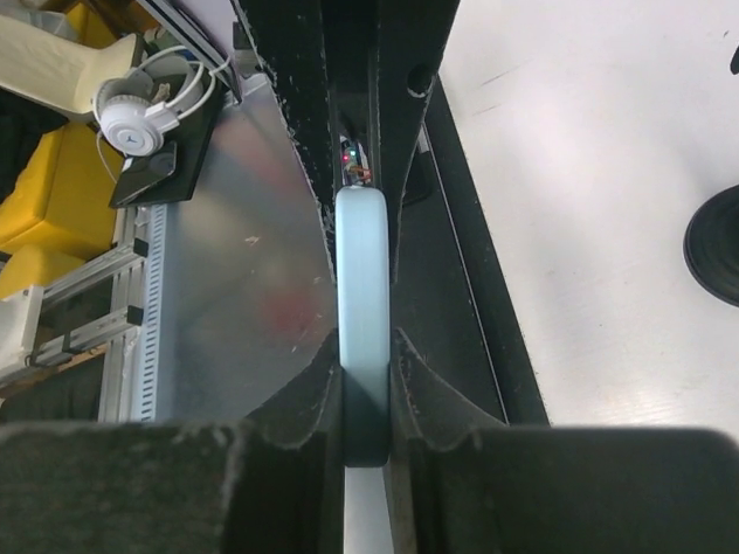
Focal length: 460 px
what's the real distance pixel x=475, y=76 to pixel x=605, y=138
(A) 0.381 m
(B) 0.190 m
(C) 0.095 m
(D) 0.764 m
B
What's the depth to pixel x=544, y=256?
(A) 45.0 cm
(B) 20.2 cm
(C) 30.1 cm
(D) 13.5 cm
A
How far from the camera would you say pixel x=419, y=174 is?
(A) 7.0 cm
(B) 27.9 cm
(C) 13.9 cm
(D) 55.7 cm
D
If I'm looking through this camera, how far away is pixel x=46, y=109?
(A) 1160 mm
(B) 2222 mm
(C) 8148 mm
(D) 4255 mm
B
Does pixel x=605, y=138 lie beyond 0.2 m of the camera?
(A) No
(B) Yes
B
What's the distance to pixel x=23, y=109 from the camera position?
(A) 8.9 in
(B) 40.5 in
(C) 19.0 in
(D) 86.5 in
D
